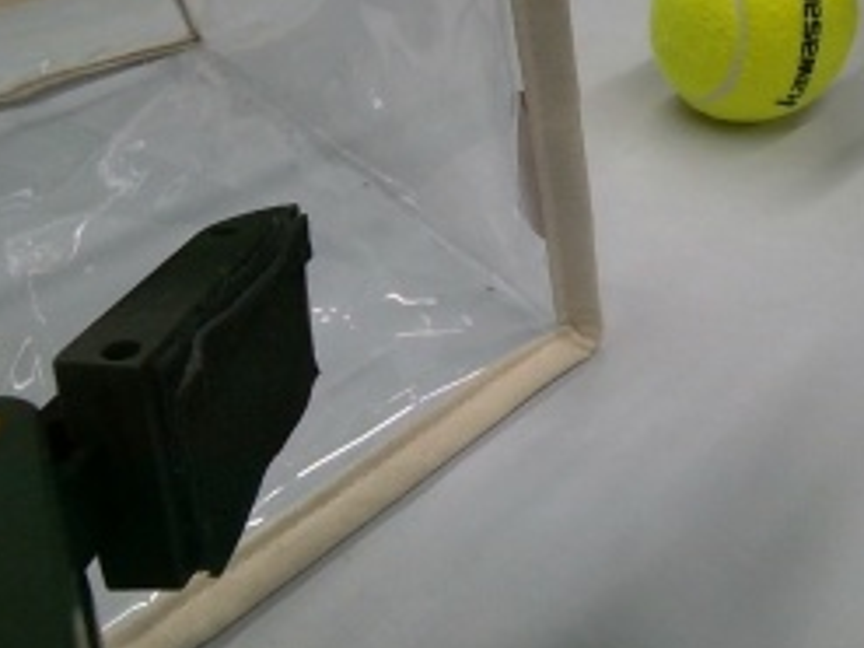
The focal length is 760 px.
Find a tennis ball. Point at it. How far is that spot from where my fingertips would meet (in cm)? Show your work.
Where the fingertips would meet: pixel (613, 262), depth: about 11.2 cm
Tennis ball: pixel (753, 15), depth: about 22.8 cm
Forward = object depth - fingertip depth = 22.8 - 11.2 = 11.6 cm
Right of the fingertips: about 5.3 cm
Down from the fingertips: about -7.2 cm
Total distance = sqrt(forward^2 + right^2 + down^2) = sqrt(11.6^2 + 5.3^2 + (-7.2)^2) = 14.6 cm
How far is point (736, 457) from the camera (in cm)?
16.3
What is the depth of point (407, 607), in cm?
13.9
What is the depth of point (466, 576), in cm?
14.4
